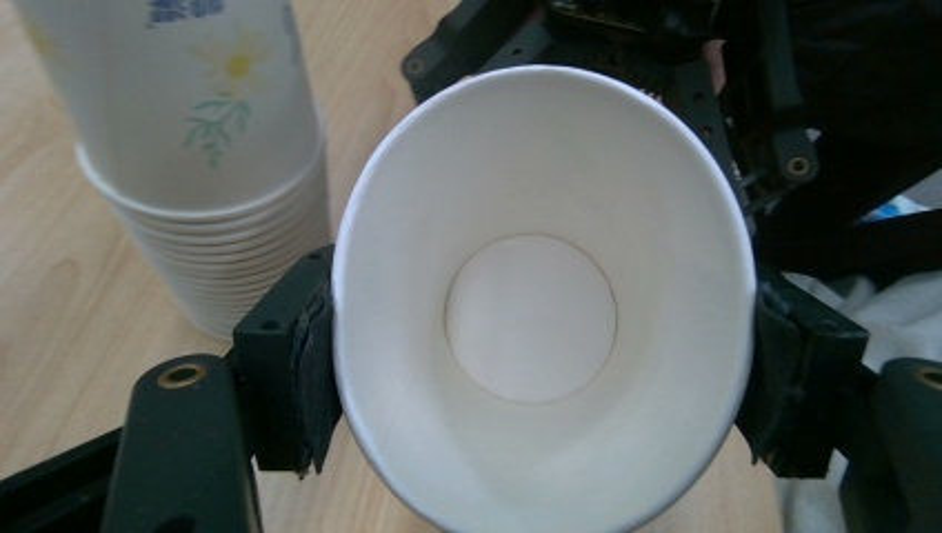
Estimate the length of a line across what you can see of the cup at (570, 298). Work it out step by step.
Real size ≈ 6.9 cm
Endpoints: (334, 298), (752, 298)
Size in pixels = 752 - 334 = 418 px
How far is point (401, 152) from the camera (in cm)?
8.3
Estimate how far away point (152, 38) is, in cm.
10.4
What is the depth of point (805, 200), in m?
0.366
